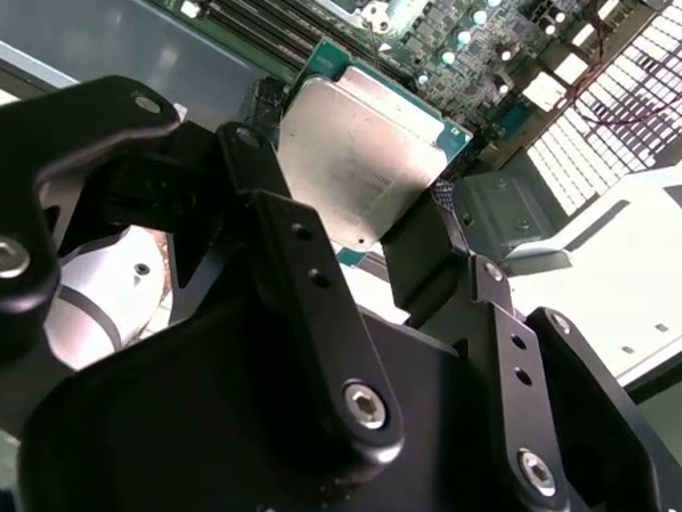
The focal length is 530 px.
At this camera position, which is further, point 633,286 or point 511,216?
point 633,286

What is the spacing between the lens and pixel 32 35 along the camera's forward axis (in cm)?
32.7

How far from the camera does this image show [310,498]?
6.3 centimetres

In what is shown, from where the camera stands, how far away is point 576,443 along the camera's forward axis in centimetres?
11.1

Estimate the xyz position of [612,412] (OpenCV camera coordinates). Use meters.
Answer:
(0.054, 0.032, 0.108)

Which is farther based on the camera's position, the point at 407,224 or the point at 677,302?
the point at 677,302

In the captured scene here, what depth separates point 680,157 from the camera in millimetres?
238

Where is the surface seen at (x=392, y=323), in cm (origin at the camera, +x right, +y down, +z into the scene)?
(1.0, 1.3, 10.0)

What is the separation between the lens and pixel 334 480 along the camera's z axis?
6.6 centimetres

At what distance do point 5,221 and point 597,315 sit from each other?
0.561 meters

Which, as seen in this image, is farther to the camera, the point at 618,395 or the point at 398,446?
the point at 618,395

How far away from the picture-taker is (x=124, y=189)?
10.5 centimetres

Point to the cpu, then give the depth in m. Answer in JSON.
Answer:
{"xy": [368, 166], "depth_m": 0.153}

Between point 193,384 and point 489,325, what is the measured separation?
6.1cm

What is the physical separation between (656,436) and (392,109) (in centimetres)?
9.9

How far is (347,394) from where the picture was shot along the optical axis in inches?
2.71

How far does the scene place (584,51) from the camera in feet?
1.096

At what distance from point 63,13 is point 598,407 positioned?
0.356m
